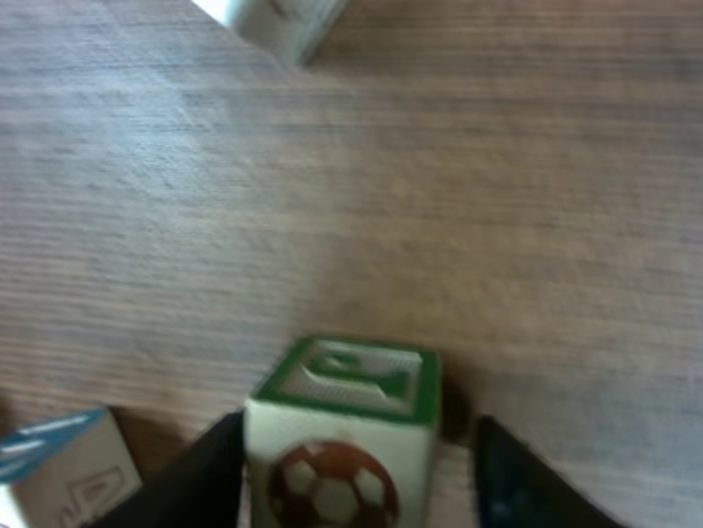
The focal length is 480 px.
Ranking the objects by how close they appear to the image's bottom edge, closest first, does the pale wooden football-marked cube at (343, 408) rank above the pale corner strip?
Yes

Scanning this photo from bottom to top, which do you reach first, the pale wooden football-marked cube at (343, 408) or the pale corner strip?
The pale wooden football-marked cube

